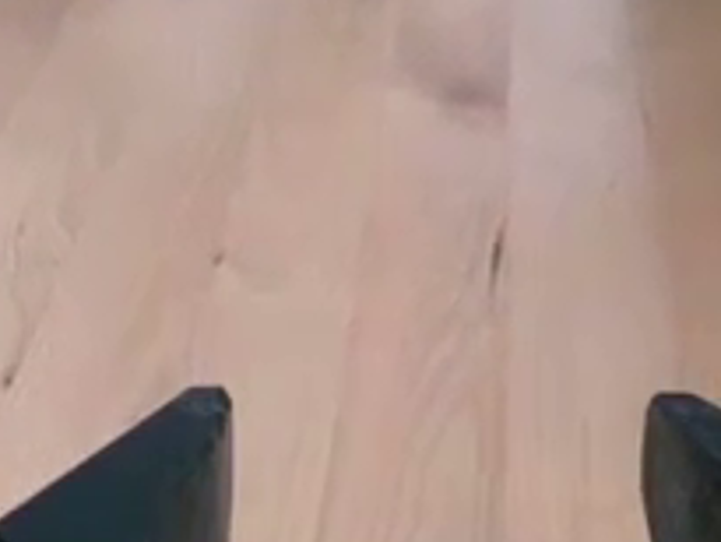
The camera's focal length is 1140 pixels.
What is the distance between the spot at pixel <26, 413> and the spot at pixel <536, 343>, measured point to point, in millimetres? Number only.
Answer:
144
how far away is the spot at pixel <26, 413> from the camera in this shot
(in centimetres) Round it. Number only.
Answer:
31
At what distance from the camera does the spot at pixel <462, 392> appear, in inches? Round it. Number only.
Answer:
12
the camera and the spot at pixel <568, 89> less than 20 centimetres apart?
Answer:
No.
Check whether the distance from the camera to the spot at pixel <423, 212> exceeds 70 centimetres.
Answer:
No.
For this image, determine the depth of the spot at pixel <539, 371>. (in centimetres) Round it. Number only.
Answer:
32
